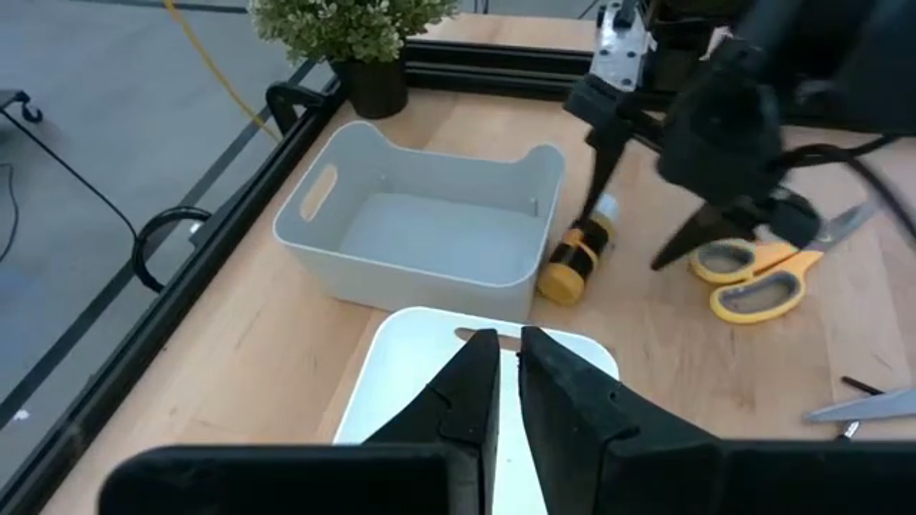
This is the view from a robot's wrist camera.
[request] Select the object farther from the gripper's fingertips: the grey tray at (430,215) or the white tray at (394,379).
[reply] grey tray
[request] Does the distance from the fingertips to the yellow paint bottle, in a straight line, come to more than 20 cm? Reply YES or NO.
[reply] YES
[request] Would moving the gripper to the right take it toward the orange-handled scissors? Reply YES or NO.
[reply] YES
[request] On screen, must the orange-handled scissors move down or up to reach the white tray at (394,379)?
[reply] down
